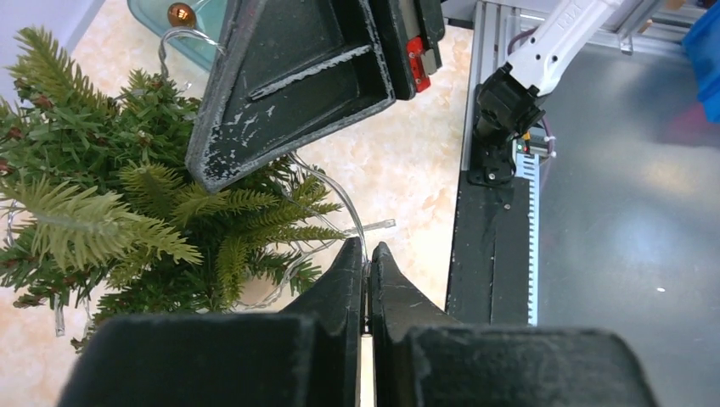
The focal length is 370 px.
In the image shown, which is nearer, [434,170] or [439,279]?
[439,279]

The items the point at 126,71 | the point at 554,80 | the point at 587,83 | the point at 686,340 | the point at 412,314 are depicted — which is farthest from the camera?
the point at 587,83

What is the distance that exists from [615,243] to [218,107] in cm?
63.1

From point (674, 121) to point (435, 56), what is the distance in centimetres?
74.8

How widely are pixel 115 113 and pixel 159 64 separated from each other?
21.43 inches

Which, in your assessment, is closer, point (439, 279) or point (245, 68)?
point (245, 68)

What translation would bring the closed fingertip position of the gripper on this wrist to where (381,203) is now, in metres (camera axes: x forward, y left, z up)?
(0.423, -0.024, 0.019)

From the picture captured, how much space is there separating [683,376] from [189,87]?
871 millimetres

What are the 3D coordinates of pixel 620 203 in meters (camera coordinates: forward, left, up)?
(0.592, -0.414, 0.001)

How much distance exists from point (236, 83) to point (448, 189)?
496mm

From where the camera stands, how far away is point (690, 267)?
22.01 inches

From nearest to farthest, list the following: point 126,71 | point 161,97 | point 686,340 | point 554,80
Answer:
1. point 161,97
2. point 554,80
3. point 686,340
4. point 126,71

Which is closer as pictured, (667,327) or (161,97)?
(161,97)

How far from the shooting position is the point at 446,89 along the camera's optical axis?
0.66 meters

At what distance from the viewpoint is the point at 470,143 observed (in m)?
0.61

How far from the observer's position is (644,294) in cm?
54.0

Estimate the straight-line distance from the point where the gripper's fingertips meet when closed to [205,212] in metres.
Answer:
0.11

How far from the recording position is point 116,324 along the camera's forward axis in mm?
34

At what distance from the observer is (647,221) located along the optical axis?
1.913ft

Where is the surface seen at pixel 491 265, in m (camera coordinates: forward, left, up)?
(0.541, -0.185, -0.092)

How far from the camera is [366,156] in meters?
0.60

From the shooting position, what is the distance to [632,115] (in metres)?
0.66

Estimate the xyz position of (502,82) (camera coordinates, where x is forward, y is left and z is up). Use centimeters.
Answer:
(49.2, -18.3, 16.3)

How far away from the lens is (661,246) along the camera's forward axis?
1.867 ft

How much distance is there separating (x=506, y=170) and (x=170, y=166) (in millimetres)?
523

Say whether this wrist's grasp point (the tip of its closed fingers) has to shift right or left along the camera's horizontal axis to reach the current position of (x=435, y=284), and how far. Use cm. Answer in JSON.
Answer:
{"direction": "right", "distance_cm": 10.0}

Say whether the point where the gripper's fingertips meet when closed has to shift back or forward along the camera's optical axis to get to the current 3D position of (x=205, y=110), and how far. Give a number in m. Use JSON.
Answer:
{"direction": "back", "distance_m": 0.023}
